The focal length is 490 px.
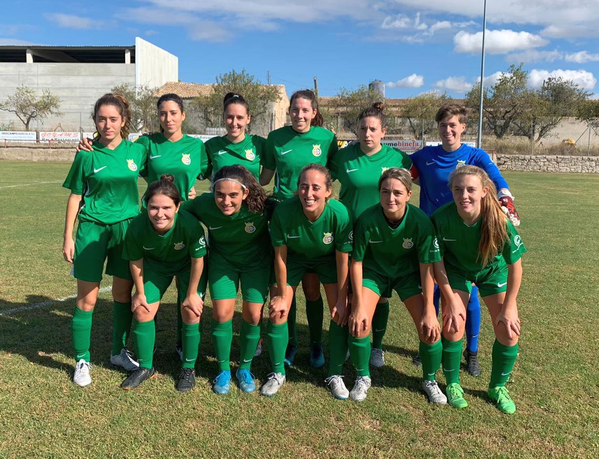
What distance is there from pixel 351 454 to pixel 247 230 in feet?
4.93

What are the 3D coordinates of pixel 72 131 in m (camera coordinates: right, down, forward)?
(-18.50, -8.00, 40.03)

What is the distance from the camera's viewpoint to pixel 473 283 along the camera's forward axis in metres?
3.29

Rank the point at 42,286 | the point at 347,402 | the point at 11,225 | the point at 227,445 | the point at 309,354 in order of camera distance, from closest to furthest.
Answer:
1. the point at 227,445
2. the point at 347,402
3. the point at 309,354
4. the point at 42,286
5. the point at 11,225

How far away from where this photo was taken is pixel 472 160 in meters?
3.57

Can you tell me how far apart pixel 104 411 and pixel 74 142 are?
3102 cm

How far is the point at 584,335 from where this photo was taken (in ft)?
13.7

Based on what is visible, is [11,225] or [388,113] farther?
[388,113]

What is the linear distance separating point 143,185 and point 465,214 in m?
14.7

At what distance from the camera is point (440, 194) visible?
11.8 ft

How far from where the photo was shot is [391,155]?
11.5 ft

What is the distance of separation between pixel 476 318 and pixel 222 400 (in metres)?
1.93

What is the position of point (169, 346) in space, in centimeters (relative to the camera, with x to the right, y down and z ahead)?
(-105, 95, 399)

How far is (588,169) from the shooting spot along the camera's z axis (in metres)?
26.3

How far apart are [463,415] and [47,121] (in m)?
46.3

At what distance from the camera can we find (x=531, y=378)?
339 centimetres

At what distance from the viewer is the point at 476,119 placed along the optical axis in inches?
1515

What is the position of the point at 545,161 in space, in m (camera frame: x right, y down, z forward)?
(13.39, -3.73, 26.78)

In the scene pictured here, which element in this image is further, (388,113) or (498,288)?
(388,113)

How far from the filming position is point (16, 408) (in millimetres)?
2924

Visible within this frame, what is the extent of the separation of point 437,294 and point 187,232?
1972 millimetres

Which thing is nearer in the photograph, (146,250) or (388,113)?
(146,250)

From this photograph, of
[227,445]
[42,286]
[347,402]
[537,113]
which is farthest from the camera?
[537,113]
